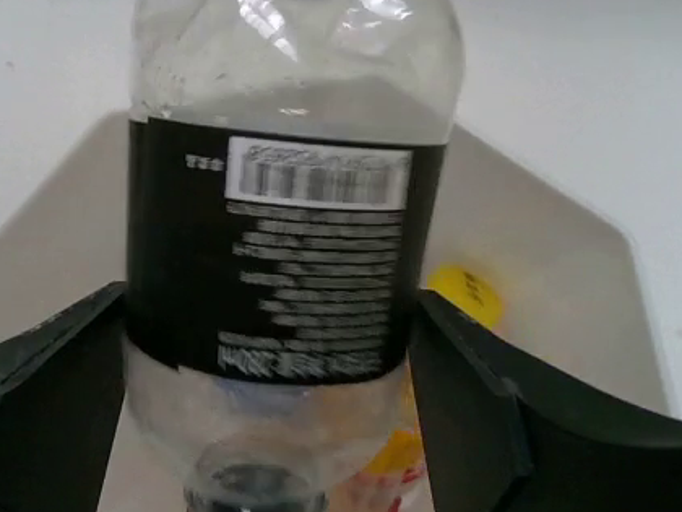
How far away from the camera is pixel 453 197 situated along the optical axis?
0.491 m

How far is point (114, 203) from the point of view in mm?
490

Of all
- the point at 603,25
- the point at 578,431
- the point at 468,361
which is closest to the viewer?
the point at 578,431

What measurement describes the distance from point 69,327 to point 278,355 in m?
0.038

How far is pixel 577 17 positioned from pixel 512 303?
0.809 feet

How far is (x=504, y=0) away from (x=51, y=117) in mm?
389

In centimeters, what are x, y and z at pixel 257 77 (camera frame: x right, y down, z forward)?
(-1.6, -3.3, 11.7)

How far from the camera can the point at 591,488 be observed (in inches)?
2.33

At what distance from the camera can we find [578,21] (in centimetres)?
52.5

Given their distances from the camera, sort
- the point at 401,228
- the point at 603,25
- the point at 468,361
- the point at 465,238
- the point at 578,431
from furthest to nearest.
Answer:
the point at 603,25, the point at 465,238, the point at 401,228, the point at 468,361, the point at 578,431

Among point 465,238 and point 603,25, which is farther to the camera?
point 603,25

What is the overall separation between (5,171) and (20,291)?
103mm

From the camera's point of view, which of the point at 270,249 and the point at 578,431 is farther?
the point at 270,249

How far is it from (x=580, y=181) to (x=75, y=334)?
1.486ft

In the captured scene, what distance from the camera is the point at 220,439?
120mm

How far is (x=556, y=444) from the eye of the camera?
0.068m

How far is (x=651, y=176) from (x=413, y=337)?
0.423m

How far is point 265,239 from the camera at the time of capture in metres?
0.110

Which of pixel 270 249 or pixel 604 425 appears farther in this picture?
pixel 270 249

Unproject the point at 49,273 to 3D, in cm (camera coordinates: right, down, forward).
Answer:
(-22.5, 1.4, 47.7)

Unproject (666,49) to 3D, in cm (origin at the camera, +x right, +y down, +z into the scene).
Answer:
(26.1, -16.6, 51.9)

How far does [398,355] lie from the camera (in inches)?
5.15

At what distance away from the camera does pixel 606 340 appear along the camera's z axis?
46.2cm
